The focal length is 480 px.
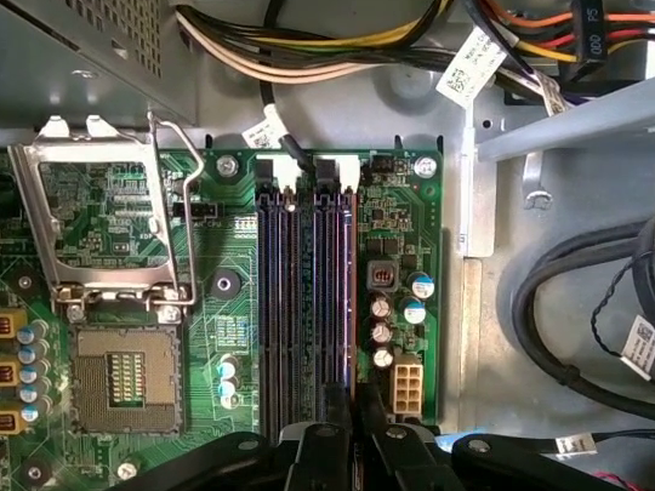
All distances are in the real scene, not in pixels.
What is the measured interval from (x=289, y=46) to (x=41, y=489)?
192 mm

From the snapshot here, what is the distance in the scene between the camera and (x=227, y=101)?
18.1cm

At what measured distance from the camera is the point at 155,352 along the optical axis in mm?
176

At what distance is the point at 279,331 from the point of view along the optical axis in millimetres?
174

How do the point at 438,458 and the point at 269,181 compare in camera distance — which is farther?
the point at 269,181

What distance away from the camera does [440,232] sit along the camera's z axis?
0.586 ft

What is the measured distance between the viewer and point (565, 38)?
0.498ft

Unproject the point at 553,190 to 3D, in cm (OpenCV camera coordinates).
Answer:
(8.9, -2.2, 19.0)

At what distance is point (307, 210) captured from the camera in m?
0.168

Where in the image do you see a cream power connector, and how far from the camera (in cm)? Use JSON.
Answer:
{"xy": [405, 383], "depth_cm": 17.0}

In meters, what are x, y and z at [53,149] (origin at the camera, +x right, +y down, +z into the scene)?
(-0.086, -0.030, 0.148)

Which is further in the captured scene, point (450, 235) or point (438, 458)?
point (450, 235)

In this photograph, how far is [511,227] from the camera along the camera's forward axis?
0.628 feet

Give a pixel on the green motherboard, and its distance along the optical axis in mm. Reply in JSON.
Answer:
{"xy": [222, 232], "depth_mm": 175}

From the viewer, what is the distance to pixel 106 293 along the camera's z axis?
17.0 centimetres

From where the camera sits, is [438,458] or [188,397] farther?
[188,397]

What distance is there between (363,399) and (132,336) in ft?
0.292

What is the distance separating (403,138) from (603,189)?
0.082 meters

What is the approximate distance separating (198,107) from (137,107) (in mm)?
43

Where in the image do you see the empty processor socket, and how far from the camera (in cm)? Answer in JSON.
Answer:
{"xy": [131, 376], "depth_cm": 17.8}
